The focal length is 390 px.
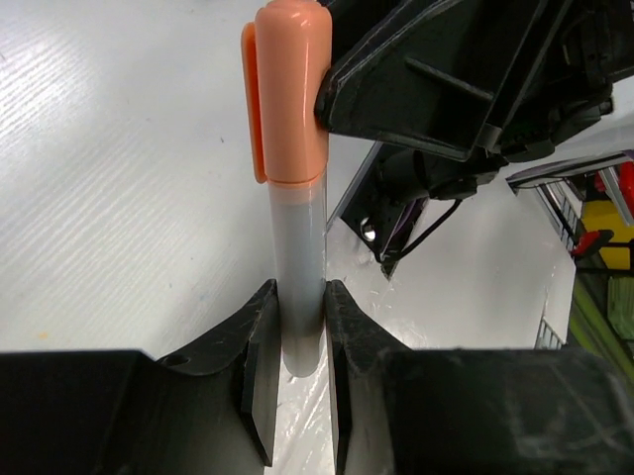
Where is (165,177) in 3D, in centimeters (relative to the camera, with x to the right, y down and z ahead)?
(-13.0, -5.5, 32.6)

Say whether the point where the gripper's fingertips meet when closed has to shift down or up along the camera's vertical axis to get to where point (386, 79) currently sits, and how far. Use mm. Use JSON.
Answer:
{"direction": "up", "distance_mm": 66}

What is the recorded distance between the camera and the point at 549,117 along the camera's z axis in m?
0.24

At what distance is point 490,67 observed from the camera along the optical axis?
0.474 feet

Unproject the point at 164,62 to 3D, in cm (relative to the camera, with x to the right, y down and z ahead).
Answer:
(-13.7, -15.9, 33.9)

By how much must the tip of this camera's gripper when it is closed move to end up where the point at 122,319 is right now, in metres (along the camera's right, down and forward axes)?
(-0.142, 0.041, 0.139)

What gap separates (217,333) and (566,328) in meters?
0.94

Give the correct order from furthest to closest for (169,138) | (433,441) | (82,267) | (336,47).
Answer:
(169,138) > (82,267) > (336,47) > (433,441)

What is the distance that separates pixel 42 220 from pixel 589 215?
2.97 m

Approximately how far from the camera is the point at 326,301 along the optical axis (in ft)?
0.38

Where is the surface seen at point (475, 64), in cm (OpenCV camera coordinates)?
(5.8, -6.7, 14.4)

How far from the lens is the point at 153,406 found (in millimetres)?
33

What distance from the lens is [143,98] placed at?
12.70 inches

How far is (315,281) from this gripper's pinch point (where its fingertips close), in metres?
0.02

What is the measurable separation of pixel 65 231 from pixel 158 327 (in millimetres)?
97

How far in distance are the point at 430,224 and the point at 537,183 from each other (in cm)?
30.6

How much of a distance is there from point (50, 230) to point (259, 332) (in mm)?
247

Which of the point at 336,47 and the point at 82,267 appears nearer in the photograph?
the point at 336,47

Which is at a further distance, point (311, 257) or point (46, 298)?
point (46, 298)

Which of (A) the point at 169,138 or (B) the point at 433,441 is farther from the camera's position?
(A) the point at 169,138

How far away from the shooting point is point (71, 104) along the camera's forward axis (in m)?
0.29

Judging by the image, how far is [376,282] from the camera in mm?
469

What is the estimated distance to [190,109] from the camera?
349 mm

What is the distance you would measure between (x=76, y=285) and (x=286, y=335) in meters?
0.24

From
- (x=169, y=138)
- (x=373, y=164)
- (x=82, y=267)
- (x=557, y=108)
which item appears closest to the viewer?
(x=557, y=108)

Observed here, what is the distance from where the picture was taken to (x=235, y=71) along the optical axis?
1.264 ft

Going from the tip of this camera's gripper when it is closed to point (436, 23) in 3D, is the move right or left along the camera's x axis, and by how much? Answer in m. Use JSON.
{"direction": "right", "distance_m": 0.043}
